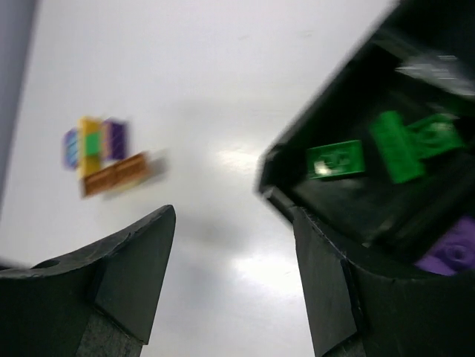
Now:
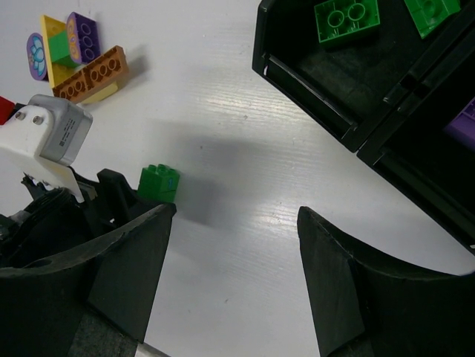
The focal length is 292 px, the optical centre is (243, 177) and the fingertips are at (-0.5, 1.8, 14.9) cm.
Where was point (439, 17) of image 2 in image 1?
[409, 173]
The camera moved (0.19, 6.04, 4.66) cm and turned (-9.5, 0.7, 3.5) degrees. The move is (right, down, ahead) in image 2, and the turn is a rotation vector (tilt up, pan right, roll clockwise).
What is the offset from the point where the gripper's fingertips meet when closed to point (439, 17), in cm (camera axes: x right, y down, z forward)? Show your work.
Same point in image 1: (409, 173)
Lens distortion: small
Corrected for the turn = (409, 173) rotated by (9.5, -0.7, -3.5) degrees = (405, 114)
Shift in y = 114 - 17 = 97 px
Pixels from centre = 114 - 177 = -63 px
Depth = (focal length * move down - pixels from centre * move ahead) / shift = (292 * 6.04 - (-63) * 4.66) / 97 = (1763.68 - (-293.58)) / 97 = 2057.26 / 97 = 21.2 cm
Right of the camera: about 14.5 cm
Down from the camera: about -11.8 cm
Offset = (right, down, depth) - fingertips = (14.5, -11.8, 21.2) - (-0.5, 1.8, 14.9) = (15.0, -13.6, 6.3) cm
If I closed now, would that point be between the fingertips? no
